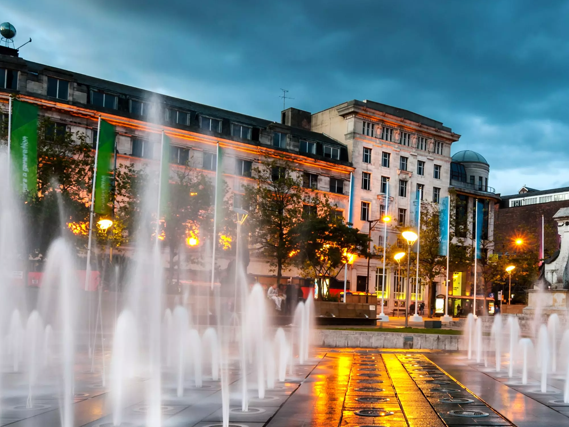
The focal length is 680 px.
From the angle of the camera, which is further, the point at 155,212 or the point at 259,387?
the point at 155,212

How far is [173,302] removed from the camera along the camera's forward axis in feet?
150

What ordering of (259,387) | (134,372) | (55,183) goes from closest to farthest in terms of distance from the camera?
1. (259,387)
2. (134,372)
3. (55,183)

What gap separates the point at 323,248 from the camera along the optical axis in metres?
53.0

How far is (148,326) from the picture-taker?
29183 mm

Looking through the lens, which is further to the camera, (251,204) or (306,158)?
(306,158)

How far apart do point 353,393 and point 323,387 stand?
1060 millimetres

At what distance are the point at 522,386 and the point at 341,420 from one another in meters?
6.76

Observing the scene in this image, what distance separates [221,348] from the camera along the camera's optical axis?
25.4 m

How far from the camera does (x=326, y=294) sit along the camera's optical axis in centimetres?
5378

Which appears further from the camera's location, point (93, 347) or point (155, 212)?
point (155, 212)

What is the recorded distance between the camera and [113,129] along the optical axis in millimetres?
29487

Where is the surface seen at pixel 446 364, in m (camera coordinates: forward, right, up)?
(20.67, 4.97, -4.63)

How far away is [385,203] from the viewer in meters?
72.3

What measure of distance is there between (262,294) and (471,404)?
18.1m

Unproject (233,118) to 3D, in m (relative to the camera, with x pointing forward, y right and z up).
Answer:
(67.06, -4.84, 9.20)

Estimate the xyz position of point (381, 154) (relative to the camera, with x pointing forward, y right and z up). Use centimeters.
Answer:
(7495, 1074, 641)

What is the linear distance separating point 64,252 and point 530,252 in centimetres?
6820

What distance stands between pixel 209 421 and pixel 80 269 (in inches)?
1800

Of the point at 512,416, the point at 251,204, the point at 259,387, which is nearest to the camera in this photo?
the point at 512,416

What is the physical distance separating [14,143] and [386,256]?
39.3 meters

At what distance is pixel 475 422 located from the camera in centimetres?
1022

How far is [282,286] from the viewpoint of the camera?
4863 centimetres
